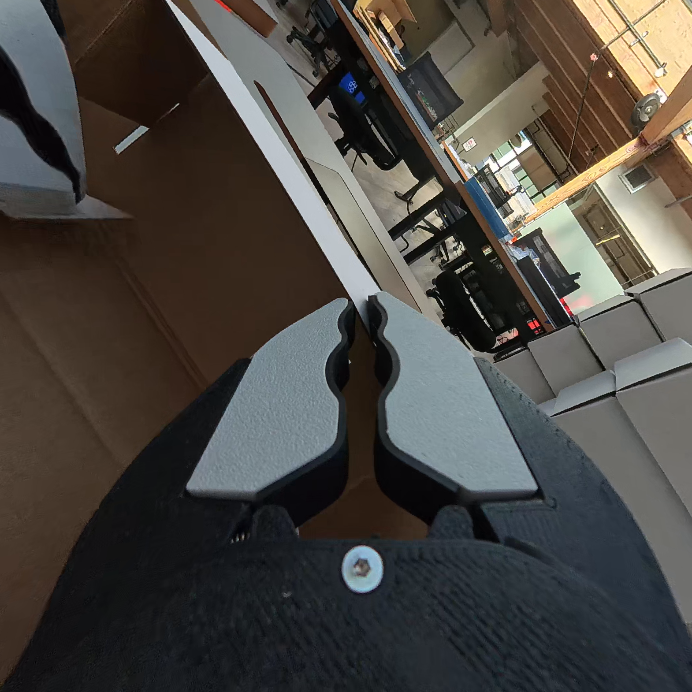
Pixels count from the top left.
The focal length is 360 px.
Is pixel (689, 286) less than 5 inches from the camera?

No.

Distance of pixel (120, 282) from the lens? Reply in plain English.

Somewhere near 7.1 inches.

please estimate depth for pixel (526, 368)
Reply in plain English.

The camera is 15.9 inches from pixel (526, 368).

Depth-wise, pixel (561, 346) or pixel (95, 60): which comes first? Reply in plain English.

That would be pixel (95, 60).

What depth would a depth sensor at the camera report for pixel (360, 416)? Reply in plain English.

The depth is 6.0 inches.

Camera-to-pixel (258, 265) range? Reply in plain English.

It's 6.4 inches away.

